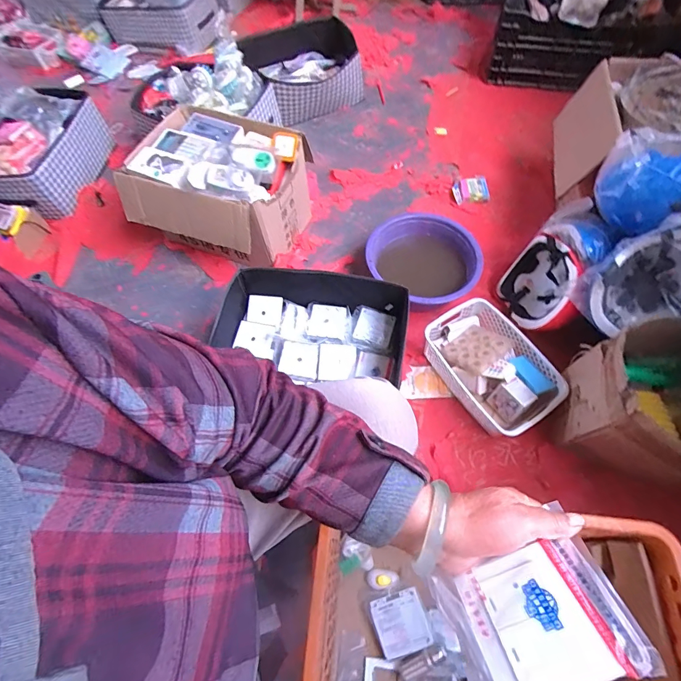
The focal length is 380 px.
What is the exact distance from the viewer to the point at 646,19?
48.92 inches

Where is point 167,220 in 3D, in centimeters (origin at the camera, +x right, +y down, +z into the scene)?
(-44.6, -30.9, 97.1)

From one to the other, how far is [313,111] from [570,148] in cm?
89.0

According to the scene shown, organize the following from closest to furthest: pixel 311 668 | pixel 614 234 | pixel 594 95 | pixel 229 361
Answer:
pixel 229 361, pixel 311 668, pixel 614 234, pixel 594 95

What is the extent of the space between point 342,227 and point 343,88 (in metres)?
0.583

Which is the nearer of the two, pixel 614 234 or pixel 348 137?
pixel 614 234

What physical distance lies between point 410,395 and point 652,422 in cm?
44.5

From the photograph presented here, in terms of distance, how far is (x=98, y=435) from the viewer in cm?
19.1

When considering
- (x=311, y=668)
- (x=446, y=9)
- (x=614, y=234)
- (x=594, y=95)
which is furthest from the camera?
(x=446, y=9)

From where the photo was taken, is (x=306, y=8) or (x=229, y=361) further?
(x=306, y=8)

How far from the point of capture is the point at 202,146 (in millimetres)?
961

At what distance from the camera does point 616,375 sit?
639 mm

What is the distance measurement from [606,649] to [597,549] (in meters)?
0.387

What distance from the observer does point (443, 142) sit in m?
1.357

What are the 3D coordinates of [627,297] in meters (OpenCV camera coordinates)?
(0.591, -0.088, 0.776)

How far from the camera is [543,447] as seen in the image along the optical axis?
31.93 inches

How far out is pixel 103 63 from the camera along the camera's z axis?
1.924 m

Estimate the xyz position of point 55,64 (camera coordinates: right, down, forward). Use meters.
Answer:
(-1.516, -1.470, 2.007)

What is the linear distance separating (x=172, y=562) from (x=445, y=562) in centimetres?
20.9

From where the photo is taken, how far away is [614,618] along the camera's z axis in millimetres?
264

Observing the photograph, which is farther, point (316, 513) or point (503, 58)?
point (503, 58)

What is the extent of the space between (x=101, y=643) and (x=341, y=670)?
60.9 centimetres

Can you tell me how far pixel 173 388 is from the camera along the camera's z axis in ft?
0.753
